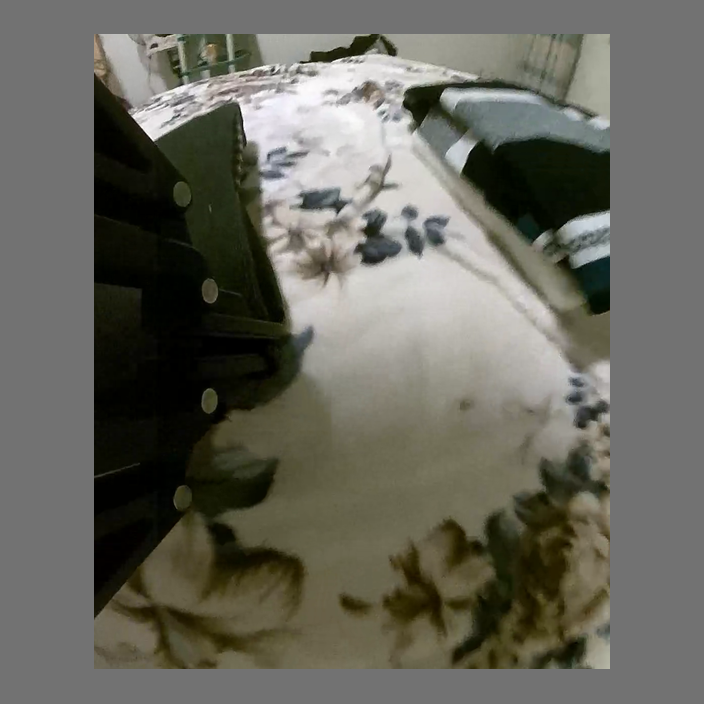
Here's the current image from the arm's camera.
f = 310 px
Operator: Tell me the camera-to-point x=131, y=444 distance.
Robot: Estimated at 5.3 cm.
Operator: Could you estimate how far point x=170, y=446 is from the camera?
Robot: I'd estimate 6.6 cm.
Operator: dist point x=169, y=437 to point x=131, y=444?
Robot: 1.3 cm or so.
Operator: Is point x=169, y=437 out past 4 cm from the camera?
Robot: yes
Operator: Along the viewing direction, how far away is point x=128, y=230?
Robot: 5.0 cm or so.
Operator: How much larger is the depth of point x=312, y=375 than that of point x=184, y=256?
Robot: My estimate is 6.5 cm.
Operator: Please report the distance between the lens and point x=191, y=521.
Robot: 10.8 cm, roughly.
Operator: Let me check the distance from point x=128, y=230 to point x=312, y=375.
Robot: I'd say 9.8 cm.
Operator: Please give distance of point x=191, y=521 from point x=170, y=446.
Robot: It comes to 6.9 cm.
